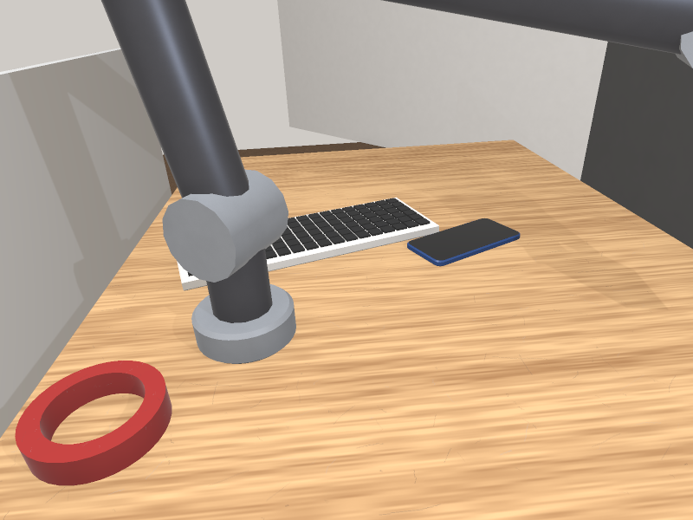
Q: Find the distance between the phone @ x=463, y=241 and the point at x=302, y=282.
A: 22.7 cm.
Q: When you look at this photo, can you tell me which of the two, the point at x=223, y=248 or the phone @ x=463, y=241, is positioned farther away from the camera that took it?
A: The phone @ x=463, y=241.
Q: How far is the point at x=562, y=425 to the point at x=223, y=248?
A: 30.3 cm.
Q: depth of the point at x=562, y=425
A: 36.7 cm.
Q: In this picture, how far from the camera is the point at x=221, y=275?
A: 40.3 cm.
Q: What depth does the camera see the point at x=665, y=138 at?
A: 90.4 cm.
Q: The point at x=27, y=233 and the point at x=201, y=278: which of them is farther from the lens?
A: The point at x=27, y=233.
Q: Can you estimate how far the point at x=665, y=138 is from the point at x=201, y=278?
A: 92.0 cm.
